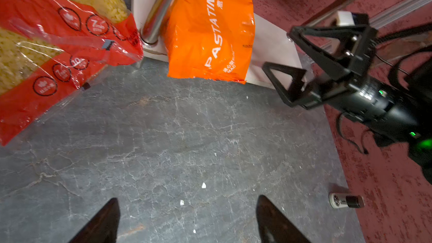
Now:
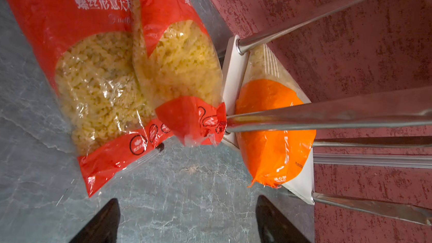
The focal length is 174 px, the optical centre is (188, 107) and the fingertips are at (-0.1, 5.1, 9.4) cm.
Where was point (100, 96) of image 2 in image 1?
out of view
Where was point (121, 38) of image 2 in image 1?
out of view
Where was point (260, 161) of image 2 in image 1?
[174, 50]
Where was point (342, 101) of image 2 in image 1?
out of view
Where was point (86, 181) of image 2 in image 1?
out of view
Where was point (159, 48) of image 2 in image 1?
out of view
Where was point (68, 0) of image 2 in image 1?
out of view
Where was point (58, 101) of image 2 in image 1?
out of view
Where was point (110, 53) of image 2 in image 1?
out of view
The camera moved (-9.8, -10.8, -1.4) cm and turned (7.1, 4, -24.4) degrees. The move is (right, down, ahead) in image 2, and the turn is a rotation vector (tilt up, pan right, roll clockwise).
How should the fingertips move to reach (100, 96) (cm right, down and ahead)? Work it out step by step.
Same point in image 1: out of view, so can't triangulate
Depth by eye ≈ 17.6 cm
Right of the camera = (x − centre x) × depth ÷ focal length = (100 − 188) × 17.6 ÷ 174 = -8.9 cm
Down from the camera = (y − centre y) × depth ÷ focal length = (96 − 107) × 17.6 ÷ 174 = -1.1 cm
From the fingertips = (right, down, depth) − fingertips = (-8.9, -1.1, 17.6) − (-0.1, 5.1, 9.4) = (-8.8, -6.2, 8.2) cm
Is that point where the fingertips would close? no
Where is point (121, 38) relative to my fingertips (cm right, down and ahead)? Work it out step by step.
Same point in image 1: out of view, so can't triangulate
Depth by eye ≈ 19.2 cm
Right of the camera ≈ -7.3 cm
Down from the camera ≈ -7.1 cm
From the fingertips = (right, down, depth) − fingertips = (-7.3, -7.1, 19.2) − (-0.1, 5.1, 9.4) = (-7.2, -12.2, 9.8) cm
Is that point where the fingertips would close? no
